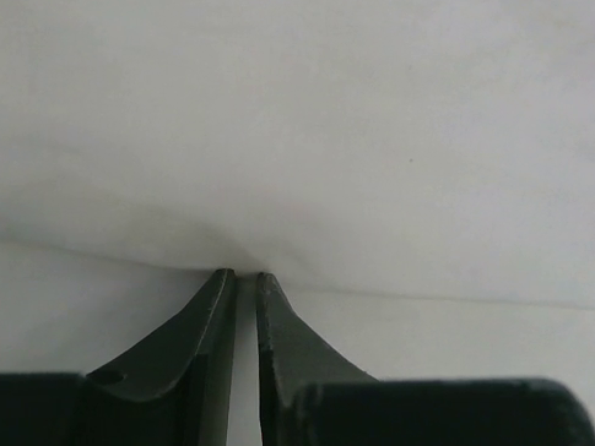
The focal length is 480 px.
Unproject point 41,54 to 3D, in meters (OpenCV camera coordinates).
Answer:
(-0.071, -0.047, 0.126)

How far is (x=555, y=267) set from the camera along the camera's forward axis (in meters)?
0.198

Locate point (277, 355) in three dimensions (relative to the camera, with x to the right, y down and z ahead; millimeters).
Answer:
(-4, 24, 86)

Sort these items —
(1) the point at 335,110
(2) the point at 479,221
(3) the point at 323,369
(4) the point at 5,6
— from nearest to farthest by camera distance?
(3) the point at 323,369 → (4) the point at 5,6 → (1) the point at 335,110 → (2) the point at 479,221

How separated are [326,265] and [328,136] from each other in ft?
0.142

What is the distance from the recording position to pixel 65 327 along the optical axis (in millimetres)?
137

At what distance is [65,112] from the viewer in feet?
0.428

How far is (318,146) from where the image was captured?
0.517 feet

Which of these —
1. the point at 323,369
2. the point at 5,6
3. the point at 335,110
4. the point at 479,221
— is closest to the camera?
the point at 323,369

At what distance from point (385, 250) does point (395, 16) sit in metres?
0.080

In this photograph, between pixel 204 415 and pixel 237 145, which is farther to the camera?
pixel 237 145

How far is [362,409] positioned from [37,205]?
12.6 centimetres

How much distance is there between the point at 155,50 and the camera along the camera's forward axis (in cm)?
13.6

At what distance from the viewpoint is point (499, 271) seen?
7.43 inches

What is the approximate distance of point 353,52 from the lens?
158 millimetres

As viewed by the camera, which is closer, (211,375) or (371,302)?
(211,375)

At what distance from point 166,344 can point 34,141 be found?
0.078m

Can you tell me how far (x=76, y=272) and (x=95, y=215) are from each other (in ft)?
0.058

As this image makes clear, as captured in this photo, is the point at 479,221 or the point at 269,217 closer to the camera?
the point at 269,217

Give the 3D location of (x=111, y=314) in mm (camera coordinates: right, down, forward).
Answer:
(-56, 27, 141)

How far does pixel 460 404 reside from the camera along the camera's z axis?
0.034m

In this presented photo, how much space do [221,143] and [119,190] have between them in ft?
0.110

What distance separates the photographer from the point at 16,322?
5.19 inches
